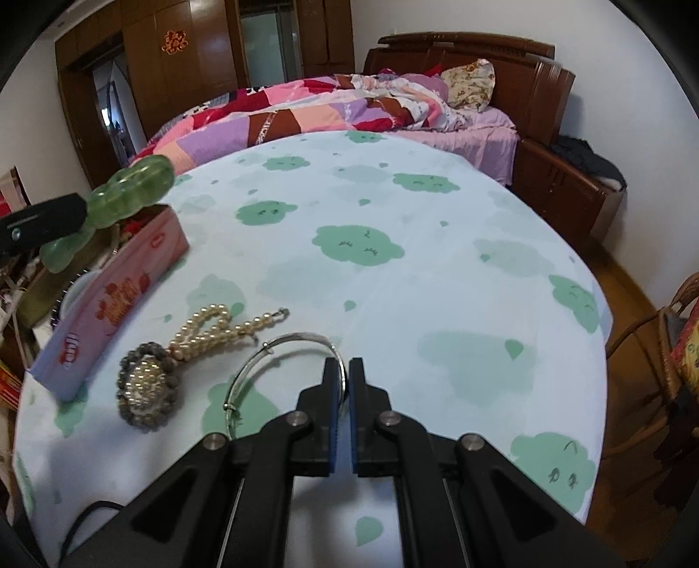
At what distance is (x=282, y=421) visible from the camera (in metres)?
0.076

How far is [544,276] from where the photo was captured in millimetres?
153

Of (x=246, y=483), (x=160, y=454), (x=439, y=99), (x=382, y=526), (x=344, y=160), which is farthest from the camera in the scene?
(x=439, y=99)

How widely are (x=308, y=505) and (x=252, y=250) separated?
0.185 meters

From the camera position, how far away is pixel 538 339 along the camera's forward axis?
12.4cm

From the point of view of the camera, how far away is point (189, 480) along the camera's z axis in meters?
0.050

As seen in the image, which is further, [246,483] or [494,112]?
[494,112]

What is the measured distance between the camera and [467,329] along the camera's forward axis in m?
0.140

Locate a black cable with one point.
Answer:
(78, 518)

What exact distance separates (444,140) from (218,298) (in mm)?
1052

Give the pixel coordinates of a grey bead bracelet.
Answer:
[146,385]

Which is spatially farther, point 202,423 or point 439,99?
point 439,99

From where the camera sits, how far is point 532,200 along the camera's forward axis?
99.5cm

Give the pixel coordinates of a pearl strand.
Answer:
(218, 328)

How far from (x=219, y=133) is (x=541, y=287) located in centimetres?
92.5

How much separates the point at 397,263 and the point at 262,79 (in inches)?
158.90

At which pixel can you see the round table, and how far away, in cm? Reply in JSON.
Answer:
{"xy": [393, 284], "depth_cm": 17.0}

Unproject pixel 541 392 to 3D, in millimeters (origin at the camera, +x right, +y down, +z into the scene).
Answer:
(104, 49, 104)

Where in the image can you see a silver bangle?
(279, 354)

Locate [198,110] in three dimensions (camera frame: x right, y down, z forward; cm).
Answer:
(-100.6, -132.3, 133.4)

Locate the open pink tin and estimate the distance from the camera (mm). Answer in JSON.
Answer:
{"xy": [117, 301], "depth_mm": 160}

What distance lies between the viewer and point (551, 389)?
0.337 feet

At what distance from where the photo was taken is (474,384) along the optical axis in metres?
0.117
